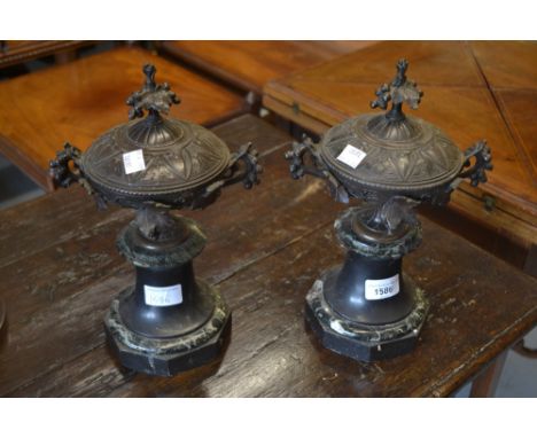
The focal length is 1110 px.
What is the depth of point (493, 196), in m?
1.38
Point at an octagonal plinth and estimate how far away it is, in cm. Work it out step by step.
Location: (165, 299)
Endpoints: (158, 210), (171, 375)
Apparent size = sqrt((171 - 158)^2 + (375 - 210)^2) = 166 px
Real size: about 16.8 cm
Distance from the camera = focal length * real size / apparent size = 1110 * 16.8 / 166 = 112.3 cm
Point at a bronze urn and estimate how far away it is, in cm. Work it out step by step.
Location: (158, 236)
Endpoints: (147, 67), (172, 374)
Apparent size = sqrt((172 - 147)^2 + (374 - 67)^2) = 308 px
Real size: about 30.3 cm
Distance from the camera = focal length * real size / apparent size = 1110 * 30.3 / 308 = 109.2 cm
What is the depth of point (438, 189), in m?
1.05
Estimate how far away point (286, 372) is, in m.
1.14
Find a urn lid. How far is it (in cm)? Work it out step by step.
Location: (154, 151)
Endpoints: (79, 164), (223, 141)
Apparent size = sqrt((223 - 79)^2 + (164 - 141)^2) = 146 px
Real size: about 13.6 cm
Distance from the camera = focal length * real size / apparent size = 1110 * 13.6 / 146 = 103.4 cm
